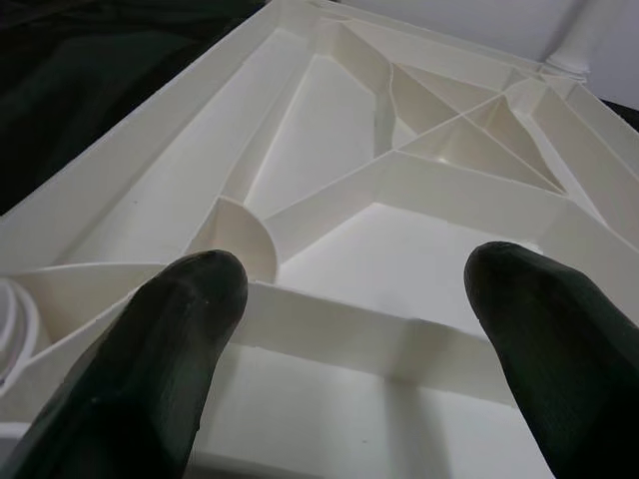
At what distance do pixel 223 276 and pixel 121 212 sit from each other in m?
0.079

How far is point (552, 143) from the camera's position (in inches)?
12.68

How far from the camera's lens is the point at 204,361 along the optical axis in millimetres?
75

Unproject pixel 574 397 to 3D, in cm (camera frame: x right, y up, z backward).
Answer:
(4.1, -2.6, -6.5)

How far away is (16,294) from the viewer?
9.0 cm

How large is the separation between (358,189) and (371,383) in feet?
0.302

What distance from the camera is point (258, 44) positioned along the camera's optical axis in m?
0.304

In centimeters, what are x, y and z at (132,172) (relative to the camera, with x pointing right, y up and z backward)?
(-7.5, 2.6, -16.1)

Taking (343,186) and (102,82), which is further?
(102,82)

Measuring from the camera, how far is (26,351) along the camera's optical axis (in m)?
0.083

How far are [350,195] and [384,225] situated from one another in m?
0.021

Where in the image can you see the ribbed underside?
[400, 248]

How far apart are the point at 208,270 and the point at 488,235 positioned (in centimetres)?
16.3

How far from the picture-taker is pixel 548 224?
204 millimetres

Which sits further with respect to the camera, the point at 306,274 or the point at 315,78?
the point at 315,78

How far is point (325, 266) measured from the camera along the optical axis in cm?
15.7

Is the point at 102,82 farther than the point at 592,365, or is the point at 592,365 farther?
the point at 102,82

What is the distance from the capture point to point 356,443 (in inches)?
4.41
